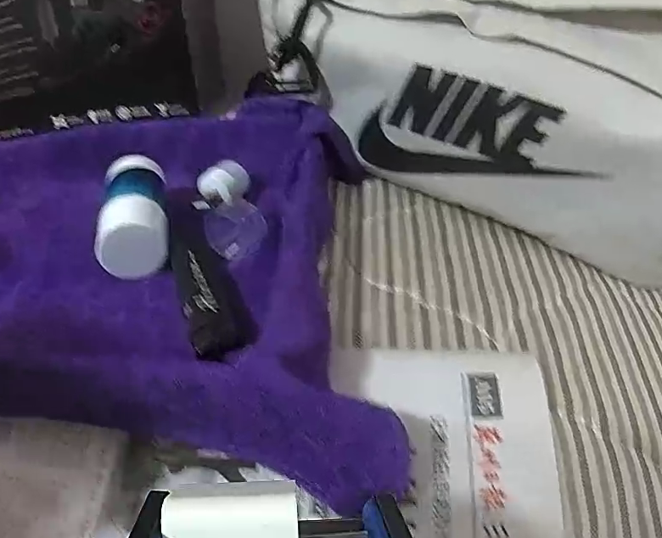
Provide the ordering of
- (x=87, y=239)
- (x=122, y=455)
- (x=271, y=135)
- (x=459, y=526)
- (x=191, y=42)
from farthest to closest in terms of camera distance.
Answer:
1. (x=191, y=42)
2. (x=271, y=135)
3. (x=87, y=239)
4. (x=122, y=455)
5. (x=459, y=526)

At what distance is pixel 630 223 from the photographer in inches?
9.60

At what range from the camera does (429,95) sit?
0.26 meters

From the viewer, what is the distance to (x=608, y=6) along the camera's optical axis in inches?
8.41

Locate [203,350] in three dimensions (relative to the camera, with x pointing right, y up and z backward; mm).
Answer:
(-53, -33, -209)

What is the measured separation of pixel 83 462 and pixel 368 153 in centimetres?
23.2

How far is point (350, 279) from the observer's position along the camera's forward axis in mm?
263

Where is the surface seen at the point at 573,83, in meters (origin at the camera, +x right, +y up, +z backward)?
(0.119, 0.096, -0.227)

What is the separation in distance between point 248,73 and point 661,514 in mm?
466

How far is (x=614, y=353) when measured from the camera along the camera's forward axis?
0.754 ft

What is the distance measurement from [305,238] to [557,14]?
18.4 cm

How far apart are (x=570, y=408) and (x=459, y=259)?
0.10 meters

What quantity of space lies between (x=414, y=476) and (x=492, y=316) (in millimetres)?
100

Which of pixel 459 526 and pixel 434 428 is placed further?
pixel 434 428

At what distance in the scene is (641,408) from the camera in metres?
0.20

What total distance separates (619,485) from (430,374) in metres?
0.09

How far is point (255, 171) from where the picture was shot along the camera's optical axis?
319 millimetres

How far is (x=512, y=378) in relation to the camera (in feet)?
0.67

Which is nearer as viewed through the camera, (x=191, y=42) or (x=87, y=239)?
(x=87, y=239)

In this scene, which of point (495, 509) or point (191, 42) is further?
point (191, 42)

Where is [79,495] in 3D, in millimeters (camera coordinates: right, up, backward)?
(-97, -85, -170)

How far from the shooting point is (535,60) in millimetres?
234

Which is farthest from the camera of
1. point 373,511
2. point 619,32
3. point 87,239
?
point 87,239
